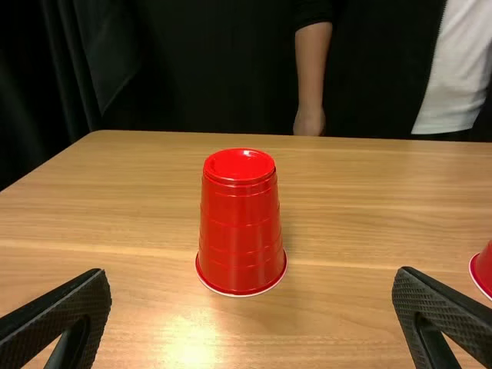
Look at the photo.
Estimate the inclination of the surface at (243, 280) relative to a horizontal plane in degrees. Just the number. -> 82
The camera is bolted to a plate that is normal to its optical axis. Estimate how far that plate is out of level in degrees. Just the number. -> 59
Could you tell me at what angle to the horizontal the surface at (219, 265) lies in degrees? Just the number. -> 84
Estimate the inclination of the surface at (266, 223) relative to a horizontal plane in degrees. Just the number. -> 82
